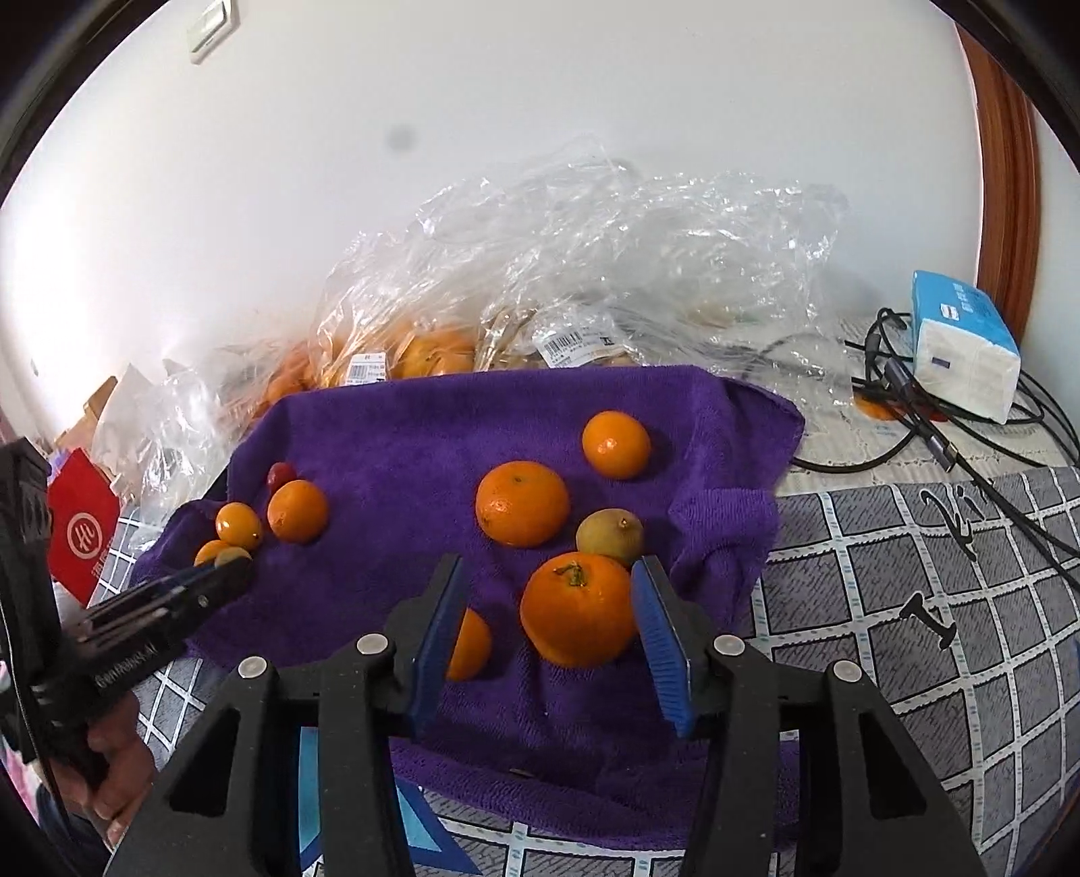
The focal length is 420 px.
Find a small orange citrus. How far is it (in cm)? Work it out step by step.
Pixel: (523, 504)
Edges: (475, 504), (570, 504)
Span in the image = 570 − 475 = 95 px
Physical span ≈ 4.1 cm
Depth = focal length × physical span / span in the image = 420 × 4.1 / 95 = 18.1 cm
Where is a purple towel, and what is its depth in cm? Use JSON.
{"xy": [399, 458], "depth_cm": 25.6}
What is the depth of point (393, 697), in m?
0.063
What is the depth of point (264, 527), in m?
0.233
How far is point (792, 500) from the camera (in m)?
0.172
